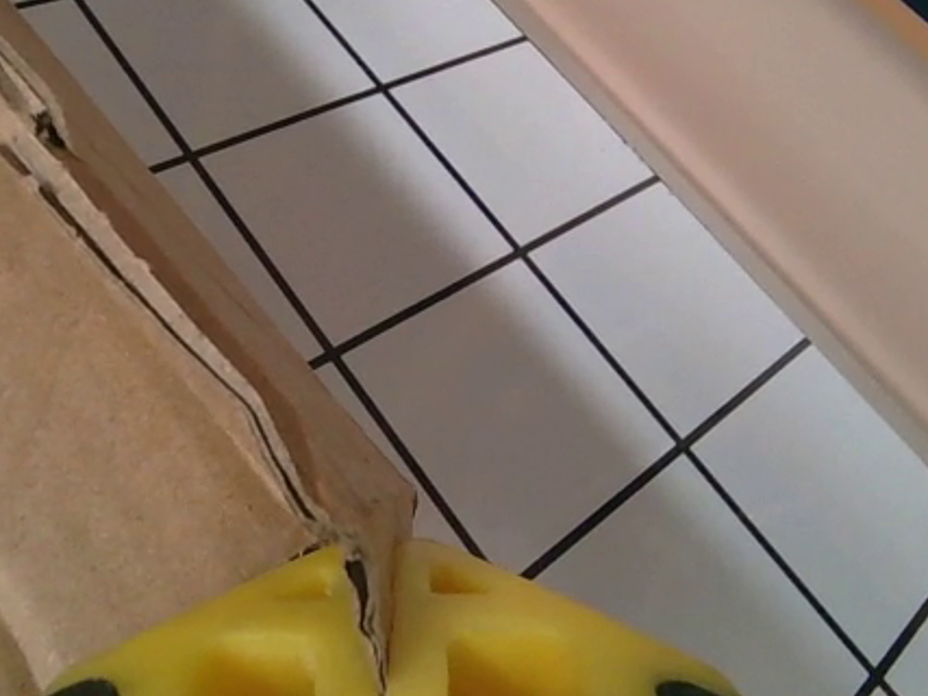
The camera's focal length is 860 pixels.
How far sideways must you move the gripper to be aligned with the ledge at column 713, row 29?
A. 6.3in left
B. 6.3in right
B
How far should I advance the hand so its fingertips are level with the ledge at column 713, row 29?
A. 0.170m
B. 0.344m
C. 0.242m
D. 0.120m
B
